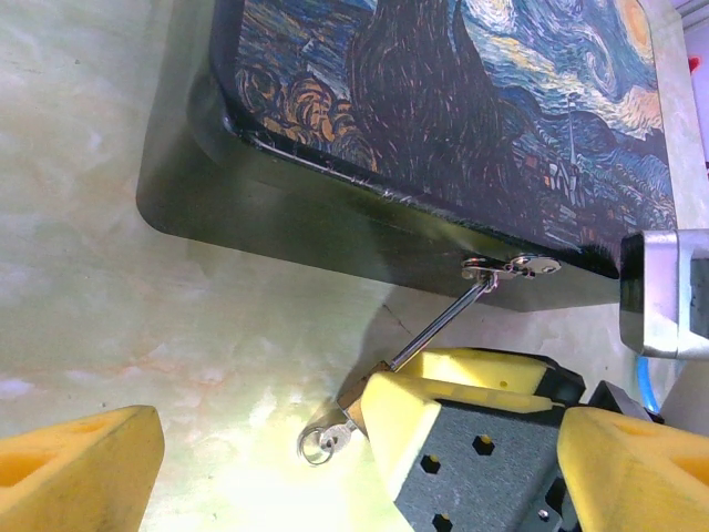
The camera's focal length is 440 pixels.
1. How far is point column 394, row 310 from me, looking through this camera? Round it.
roughly 8 in
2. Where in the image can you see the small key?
column 339, row 438
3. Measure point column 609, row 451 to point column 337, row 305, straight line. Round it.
roughly 5 in
